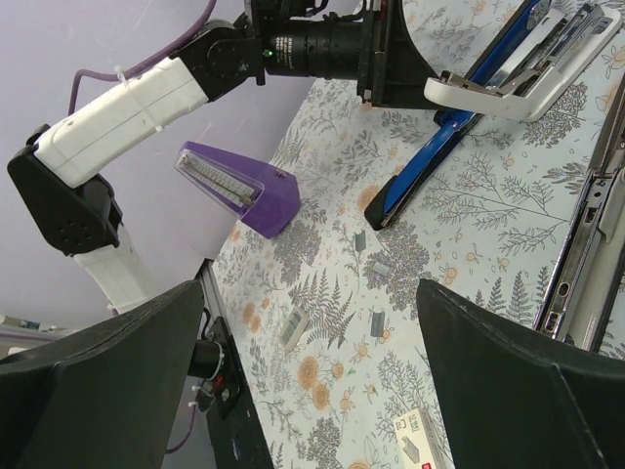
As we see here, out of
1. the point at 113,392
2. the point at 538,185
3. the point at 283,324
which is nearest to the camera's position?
the point at 113,392

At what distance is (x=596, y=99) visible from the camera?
316 mm

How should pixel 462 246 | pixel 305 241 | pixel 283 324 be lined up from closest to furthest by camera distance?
pixel 462 246
pixel 283 324
pixel 305 241

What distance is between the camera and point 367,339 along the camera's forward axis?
425mm

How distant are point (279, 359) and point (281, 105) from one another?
0.543 m

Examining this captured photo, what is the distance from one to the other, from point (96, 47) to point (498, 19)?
644 mm

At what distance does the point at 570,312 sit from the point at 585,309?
0.041 feet

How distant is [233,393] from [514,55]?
581 millimetres

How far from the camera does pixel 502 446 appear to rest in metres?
0.082

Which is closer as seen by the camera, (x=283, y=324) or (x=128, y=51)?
(x=283, y=324)

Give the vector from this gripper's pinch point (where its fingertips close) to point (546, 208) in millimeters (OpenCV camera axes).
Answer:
(196, -44, 168)

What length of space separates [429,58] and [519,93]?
20.7 centimetres

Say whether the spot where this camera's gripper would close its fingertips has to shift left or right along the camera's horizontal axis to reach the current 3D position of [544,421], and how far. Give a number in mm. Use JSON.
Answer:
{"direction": "right", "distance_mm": 42}

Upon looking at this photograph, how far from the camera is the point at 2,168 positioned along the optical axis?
2.254 ft

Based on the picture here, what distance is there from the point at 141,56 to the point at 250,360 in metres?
0.578

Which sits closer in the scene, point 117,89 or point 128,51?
point 117,89

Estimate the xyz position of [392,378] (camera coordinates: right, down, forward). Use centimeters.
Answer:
(7.9, 13.9, 38.0)

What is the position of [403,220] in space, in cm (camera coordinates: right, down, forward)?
(10.6, -2.1, 44.6)

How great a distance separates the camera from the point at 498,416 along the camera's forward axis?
0.083m

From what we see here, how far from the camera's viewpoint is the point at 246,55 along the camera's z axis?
0.378 meters

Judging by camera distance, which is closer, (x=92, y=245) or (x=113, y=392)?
(x=113, y=392)

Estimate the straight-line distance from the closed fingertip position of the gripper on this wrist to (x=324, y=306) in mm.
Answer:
364

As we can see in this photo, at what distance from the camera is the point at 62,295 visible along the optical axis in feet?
2.717

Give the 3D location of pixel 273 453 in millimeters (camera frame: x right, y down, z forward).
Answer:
(-49, 272, 483)

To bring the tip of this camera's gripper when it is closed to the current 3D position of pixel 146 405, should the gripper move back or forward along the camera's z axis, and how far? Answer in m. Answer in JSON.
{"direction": "back", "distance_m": 0.051}

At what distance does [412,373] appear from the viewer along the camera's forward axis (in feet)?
1.195

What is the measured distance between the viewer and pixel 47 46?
64.3 centimetres
